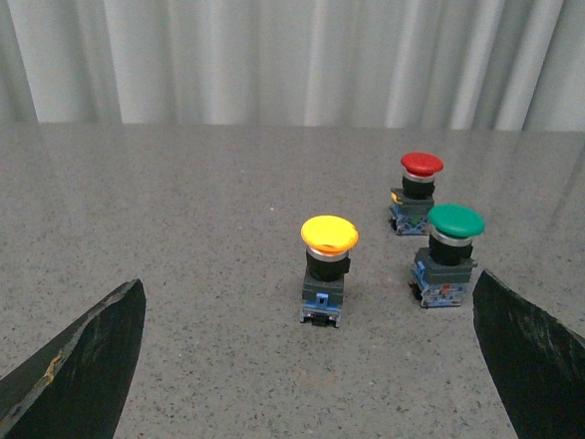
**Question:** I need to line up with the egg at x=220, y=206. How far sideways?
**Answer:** I'd need a view that shows the egg, and this one doesn't.

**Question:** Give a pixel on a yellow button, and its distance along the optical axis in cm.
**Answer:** x=328, y=268, 26.6cm

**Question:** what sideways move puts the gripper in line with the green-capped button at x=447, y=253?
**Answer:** Approximately 12.1cm to the right.

